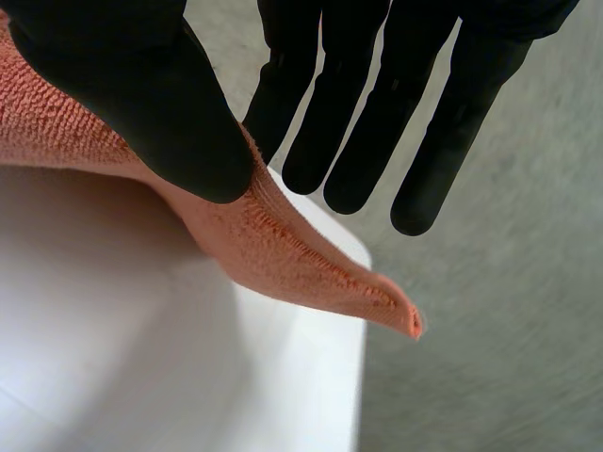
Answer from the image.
The estimated depth of point 375,244 from the camera is 722mm.
The estimated depth of point 575,416 from the camera is 779mm.
The estimated depth of point 376,351 from the camera is 826mm.
The estimated depth of point 123,265 from the camera is 329mm.
